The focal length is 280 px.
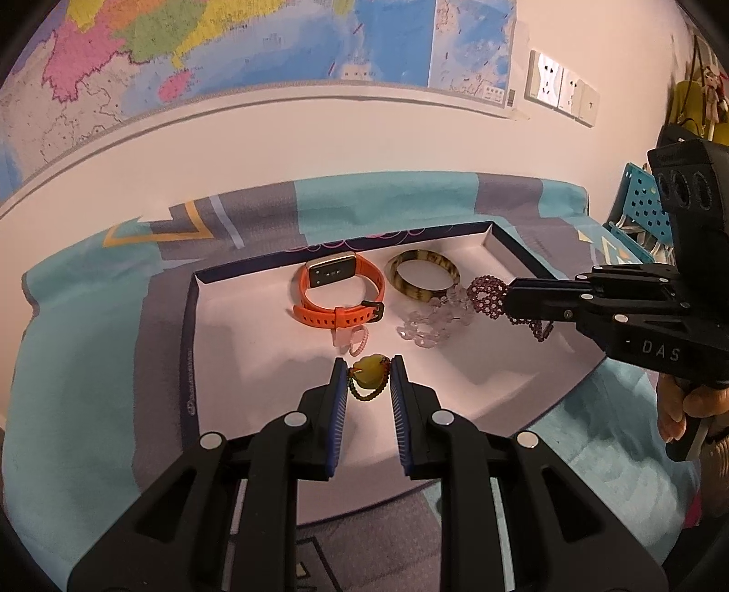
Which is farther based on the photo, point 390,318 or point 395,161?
point 395,161

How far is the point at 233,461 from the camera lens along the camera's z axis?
2.44 inches

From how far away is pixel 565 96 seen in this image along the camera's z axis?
30.1 cm

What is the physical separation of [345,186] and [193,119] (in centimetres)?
18.6

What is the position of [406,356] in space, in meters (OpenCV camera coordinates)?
(0.027, 0.042, 0.187)

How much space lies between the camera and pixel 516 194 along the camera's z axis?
39.6 centimetres

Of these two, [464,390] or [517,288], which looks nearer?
[517,288]

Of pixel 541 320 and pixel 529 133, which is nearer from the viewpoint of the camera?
pixel 541 320

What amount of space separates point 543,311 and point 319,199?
0.25 m

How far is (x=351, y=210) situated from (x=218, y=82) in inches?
8.30

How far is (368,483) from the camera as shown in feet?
0.41

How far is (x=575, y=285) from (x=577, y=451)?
4.75 inches

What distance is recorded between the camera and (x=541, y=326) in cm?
14.4

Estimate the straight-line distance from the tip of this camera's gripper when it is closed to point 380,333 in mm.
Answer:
70

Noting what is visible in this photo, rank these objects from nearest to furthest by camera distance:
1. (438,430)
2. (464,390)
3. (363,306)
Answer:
(438,430) < (464,390) < (363,306)

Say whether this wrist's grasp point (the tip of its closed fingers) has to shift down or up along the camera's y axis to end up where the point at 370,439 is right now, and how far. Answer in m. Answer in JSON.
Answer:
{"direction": "down", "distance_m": 0.048}

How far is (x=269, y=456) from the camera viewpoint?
61 mm

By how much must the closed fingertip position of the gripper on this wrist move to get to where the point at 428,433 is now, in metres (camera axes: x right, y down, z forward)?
(0.019, 0.006, -0.056)

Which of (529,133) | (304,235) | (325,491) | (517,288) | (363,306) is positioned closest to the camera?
(325,491)

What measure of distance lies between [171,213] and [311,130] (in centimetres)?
17.6

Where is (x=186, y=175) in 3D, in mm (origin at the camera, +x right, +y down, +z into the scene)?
(-192, -127, 234)

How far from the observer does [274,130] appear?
0.799ft

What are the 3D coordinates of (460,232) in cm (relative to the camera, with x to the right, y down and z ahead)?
(9.6, -6.3, 27.1)

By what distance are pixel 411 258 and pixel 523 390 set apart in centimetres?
15.5

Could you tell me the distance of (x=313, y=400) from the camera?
91mm

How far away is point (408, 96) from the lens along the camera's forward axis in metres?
0.26

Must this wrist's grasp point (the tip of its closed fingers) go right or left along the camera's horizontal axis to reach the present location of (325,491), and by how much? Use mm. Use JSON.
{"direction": "left", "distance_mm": 21}
